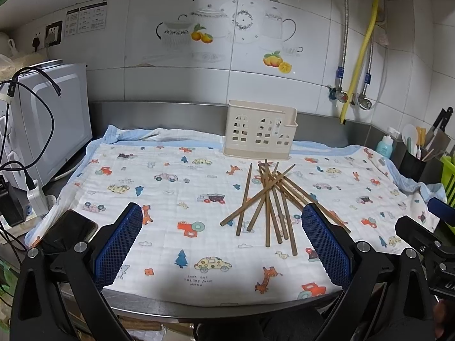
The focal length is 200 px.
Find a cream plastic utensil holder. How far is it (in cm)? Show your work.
Location: (260, 131)
Edge pixels: (225, 127), (294, 135)
Apparent size = √((294 - 225)² + (135 - 127)²) = 69 px
Actual size ≈ 18.9 cm
Distance = focal length × actual size / apparent size = 200 × 18.9 / 69 = 54.8 cm
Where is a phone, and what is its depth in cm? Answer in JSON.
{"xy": [72, 228], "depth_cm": 23.6}
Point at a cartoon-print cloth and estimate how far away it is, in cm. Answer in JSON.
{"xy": [186, 259], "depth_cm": 24.7}
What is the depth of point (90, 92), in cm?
53.5
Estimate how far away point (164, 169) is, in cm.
44.5
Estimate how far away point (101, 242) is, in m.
0.067
